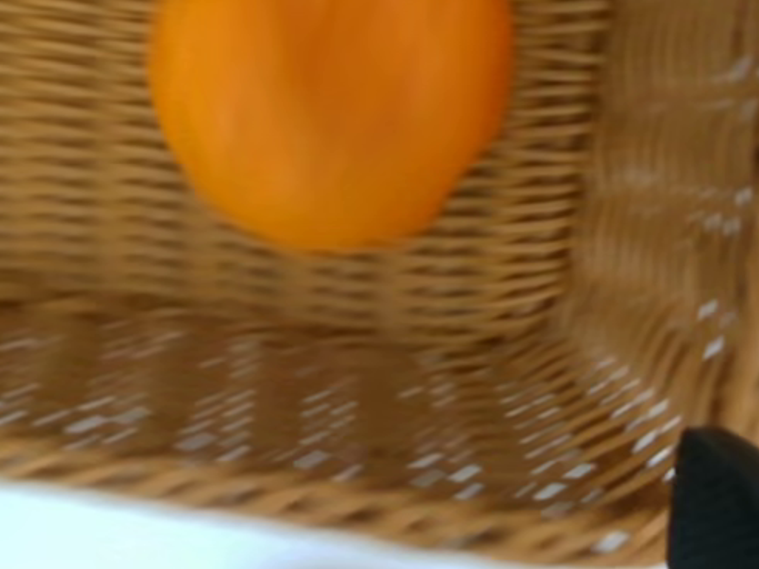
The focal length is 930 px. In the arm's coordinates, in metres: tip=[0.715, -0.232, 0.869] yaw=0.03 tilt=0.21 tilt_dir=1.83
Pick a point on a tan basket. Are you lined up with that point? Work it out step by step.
Tan basket: pixel (20, 291)
Spot straight below the gripper: (331, 273)
Gap right in the image ~ -0.081 m
Gap up in the image ~ -0.005 m
Image right, in the arm's axes = (cos(yaw), sin(yaw)) = (cos(0.03), sin(0.03)) = (1.000, 0.030)
Image up, in the arm's axes = (-sin(yaw), cos(yaw)) = (-0.030, 1.000)
Move = gap right * image right + gap up * image up = -0.081 * (1.000, 0.030) + (-0.005) * (-0.030, 1.000) = (-0.081, -0.007) m
Target = tip + move = (0.715, -0.232) + (-0.081, -0.007) = (0.634, -0.239) m
Length of the move = sqrt((-0.081)**2 + (-0.007)**2) = 0.081 m
Lined up (within 0.02 m)? 0.081 >= 0.02, so no
